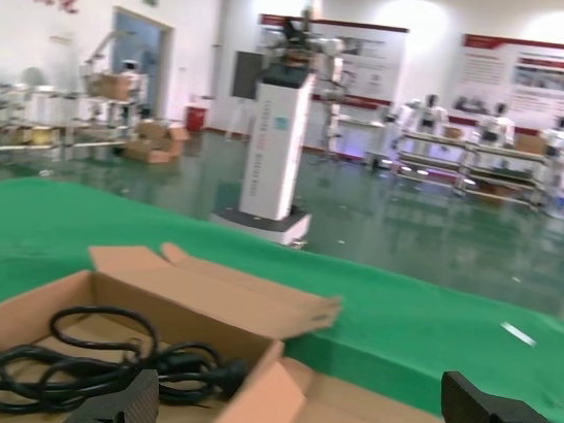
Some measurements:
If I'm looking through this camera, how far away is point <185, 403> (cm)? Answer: 36.0 cm
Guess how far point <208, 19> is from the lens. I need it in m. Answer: 6.580 m
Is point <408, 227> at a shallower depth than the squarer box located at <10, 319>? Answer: nope
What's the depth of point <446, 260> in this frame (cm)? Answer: 325.5 cm
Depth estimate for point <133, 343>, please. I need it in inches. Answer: 16.9 in
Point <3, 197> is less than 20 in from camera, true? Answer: nope
